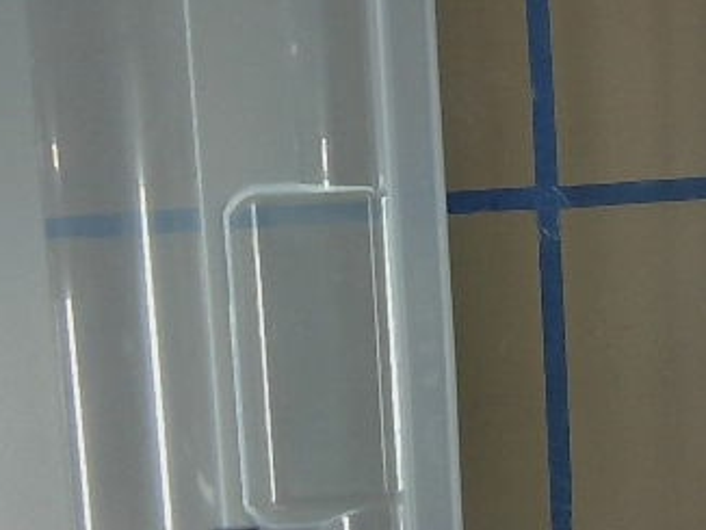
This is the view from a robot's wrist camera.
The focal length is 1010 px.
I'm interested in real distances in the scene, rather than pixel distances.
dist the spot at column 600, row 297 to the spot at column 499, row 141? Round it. Straight line: 3in.
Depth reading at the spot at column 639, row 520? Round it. Roughly 18in from the viewpoint.
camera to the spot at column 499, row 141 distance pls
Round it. Close to 17in.
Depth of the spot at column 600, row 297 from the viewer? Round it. Maybe 17in.
